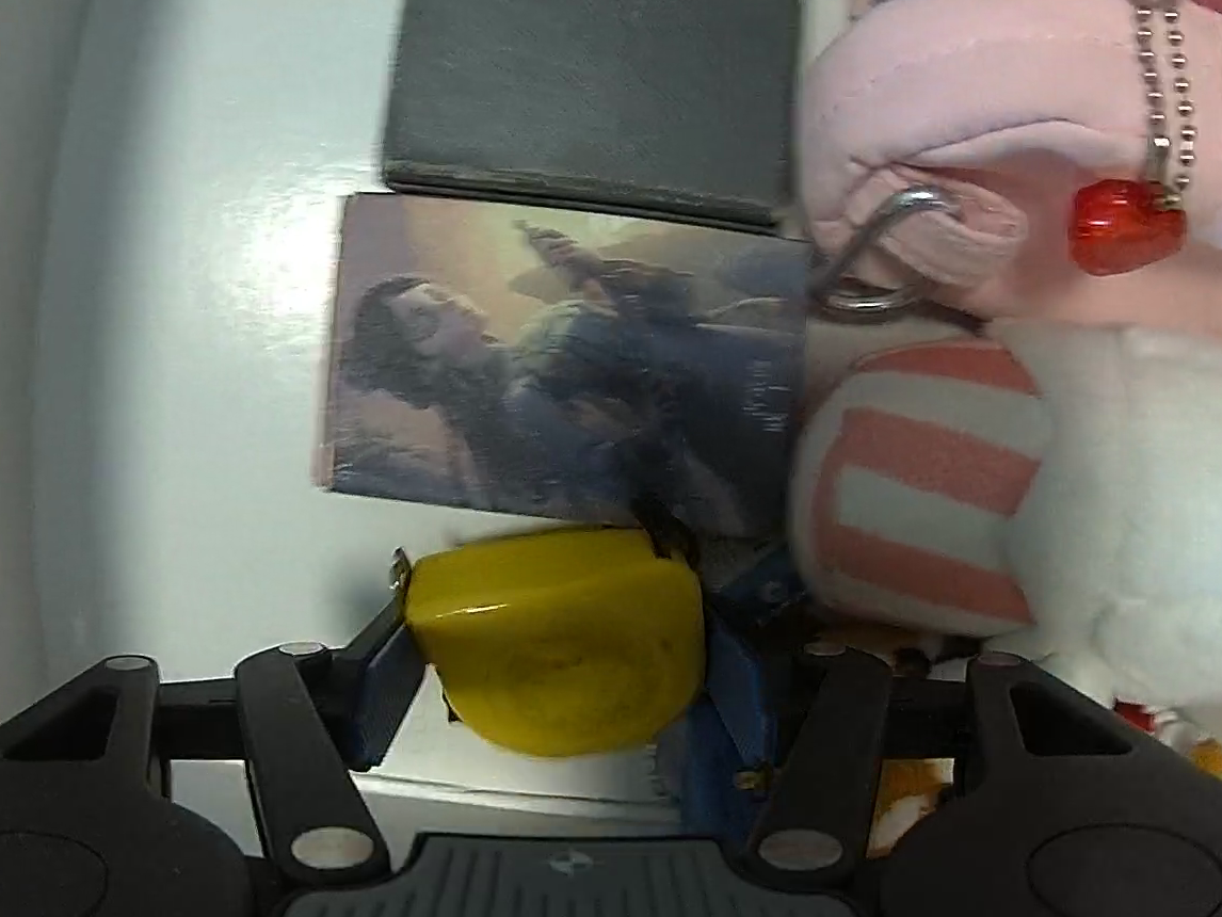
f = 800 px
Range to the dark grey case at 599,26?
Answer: 12.3 cm
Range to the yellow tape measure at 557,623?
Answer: 12.3 cm
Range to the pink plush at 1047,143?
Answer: 7.8 cm
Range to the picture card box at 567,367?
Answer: 13.2 cm
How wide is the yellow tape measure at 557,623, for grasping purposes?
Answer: 4.5 cm
